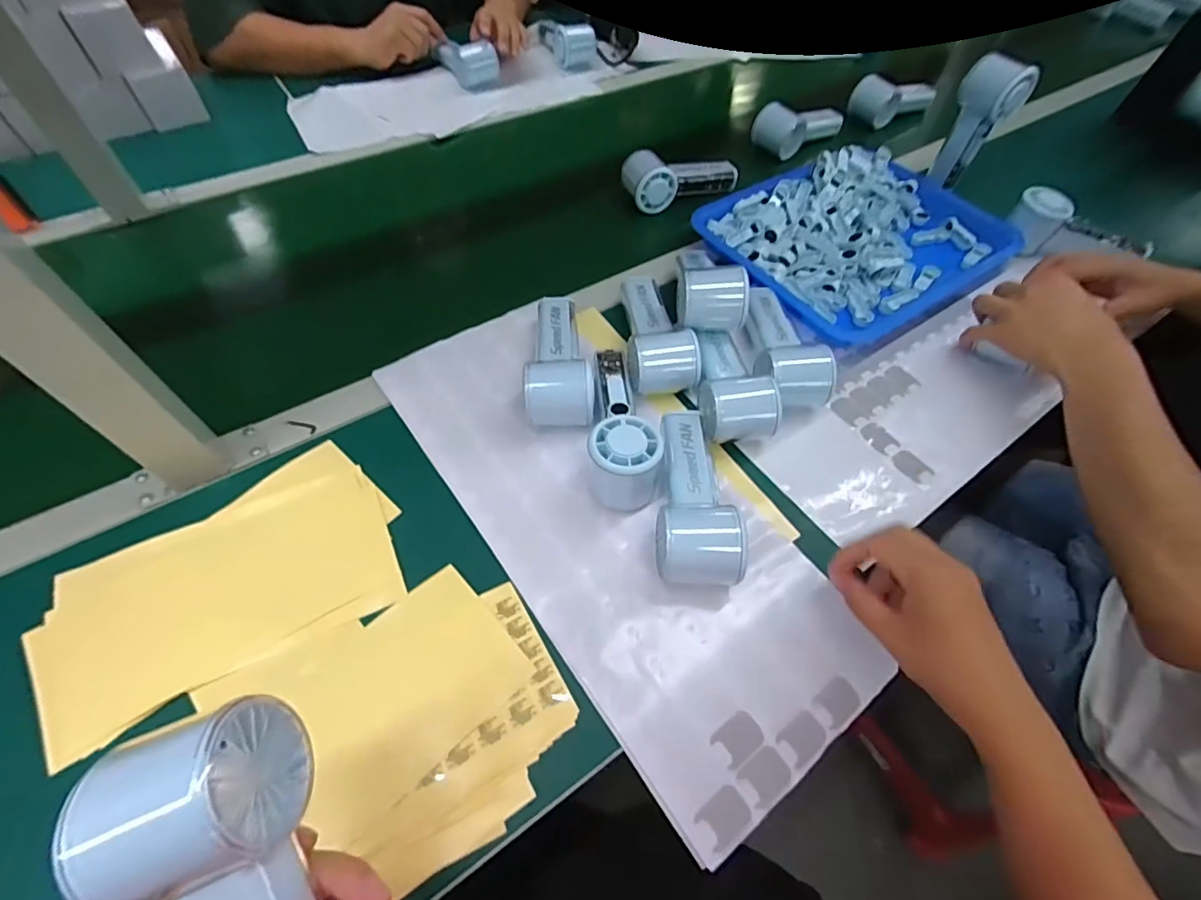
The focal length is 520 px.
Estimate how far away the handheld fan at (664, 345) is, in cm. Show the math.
Opposite edges: (646, 277), (656, 395)
Real size ≈ 11.7 cm
Apparent size = √((656 − 646)² + (395 − 277)²) = 118 px
Distance = focal length × real size / apparent size = 520 × 11.7 / 118 = 51.6 cm
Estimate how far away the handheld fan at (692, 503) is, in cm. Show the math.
Opposite edges: (695, 411), (694, 587)
Real size ≈ 13.9 cm
Apparent size = √((695 − 694)² + (587 − 411)²) = 176 px
Distance = focal length × real size / apparent size = 520 × 13.9 / 176 = 41.1 cm
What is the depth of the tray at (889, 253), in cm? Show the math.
Opposite edges: (691, 221), (1022, 244)
Real size ≈ 40.8 cm
Apparent size = √((1022 − 691)² + (244 − 221)²) = 332 px
Distance = focal length × real size / apparent size = 520 × 40.8 / 332 = 63.9 cm
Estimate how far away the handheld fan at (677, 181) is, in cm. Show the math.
Opposite edges: (621, 172), (735, 188)
Real size ≈ 15.1 cm
Apparent size = √((735 − 621)² + (188 − 172)²) = 115 px
Distance = focal length × real size / apparent size = 520 × 15.1 / 115 = 68.3 cm
